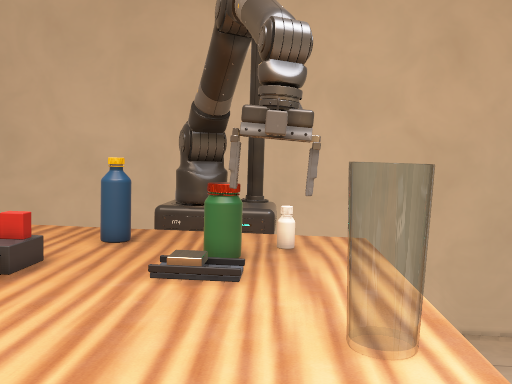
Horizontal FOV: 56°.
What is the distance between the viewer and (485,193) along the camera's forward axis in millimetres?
2625

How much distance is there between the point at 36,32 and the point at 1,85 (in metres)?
0.37

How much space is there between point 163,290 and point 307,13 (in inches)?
89.62

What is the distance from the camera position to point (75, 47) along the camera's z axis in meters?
2.71

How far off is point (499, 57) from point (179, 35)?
1747 mm

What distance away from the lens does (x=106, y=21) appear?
268.6 cm

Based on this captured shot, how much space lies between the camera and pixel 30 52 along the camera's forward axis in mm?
2725

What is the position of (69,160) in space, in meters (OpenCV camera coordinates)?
(-1.077, -0.182, 2.756)

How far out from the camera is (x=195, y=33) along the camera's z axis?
2.66 metres

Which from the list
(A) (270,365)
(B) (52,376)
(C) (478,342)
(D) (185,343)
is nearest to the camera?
(B) (52,376)

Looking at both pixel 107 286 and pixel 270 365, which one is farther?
pixel 107 286

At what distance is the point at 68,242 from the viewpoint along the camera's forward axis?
1.01 m

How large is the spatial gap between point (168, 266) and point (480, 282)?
2.41 meters

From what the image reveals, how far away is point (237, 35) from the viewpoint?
1.12 meters

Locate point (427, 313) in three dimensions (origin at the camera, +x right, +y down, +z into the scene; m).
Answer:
(0.219, 0.155, 0.609)

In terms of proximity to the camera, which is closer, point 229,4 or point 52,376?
point 52,376

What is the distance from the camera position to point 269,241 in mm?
1095

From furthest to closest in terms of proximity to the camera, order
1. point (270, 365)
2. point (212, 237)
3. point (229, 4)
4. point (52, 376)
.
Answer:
point (229, 4) → point (212, 237) → point (270, 365) → point (52, 376)

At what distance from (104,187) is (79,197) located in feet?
6.23

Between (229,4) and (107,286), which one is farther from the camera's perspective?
(229,4)

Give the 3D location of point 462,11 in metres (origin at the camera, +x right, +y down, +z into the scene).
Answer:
(1.109, -0.970, 2.564)

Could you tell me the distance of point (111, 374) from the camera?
41.5 centimetres

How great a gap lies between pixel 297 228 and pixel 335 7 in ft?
4.05
